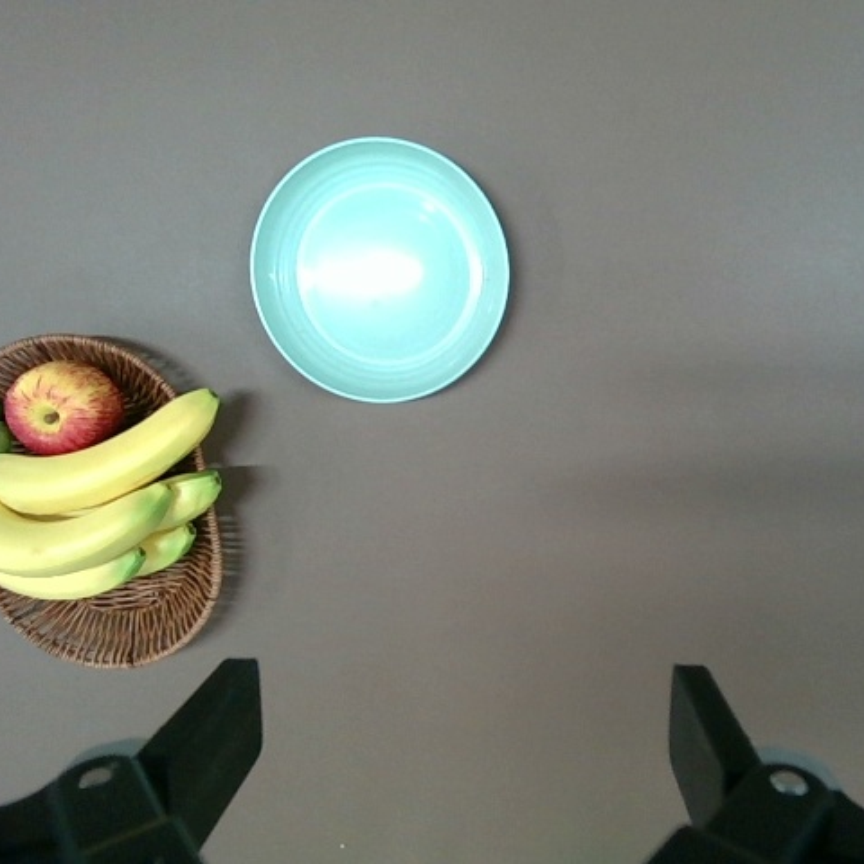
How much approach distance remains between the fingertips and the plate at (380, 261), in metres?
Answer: 0.400
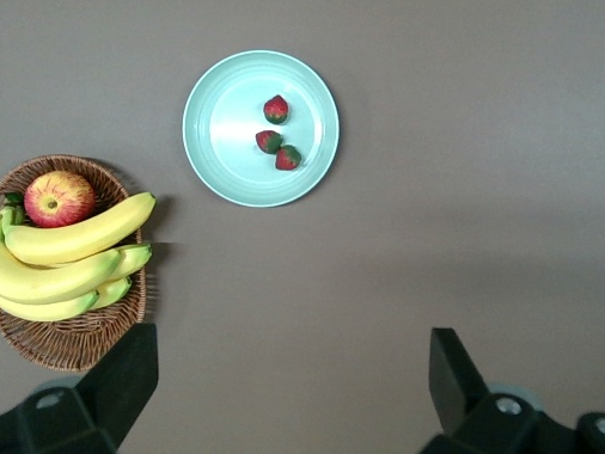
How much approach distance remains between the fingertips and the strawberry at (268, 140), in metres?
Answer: 0.423
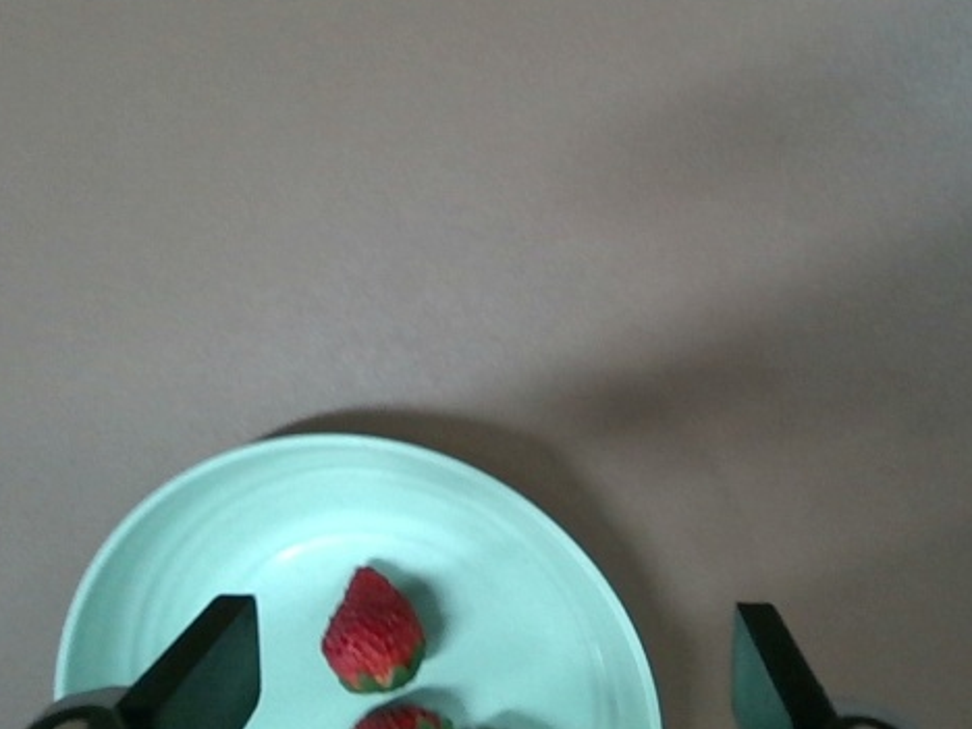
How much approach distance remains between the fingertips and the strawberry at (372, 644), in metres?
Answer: 0.079
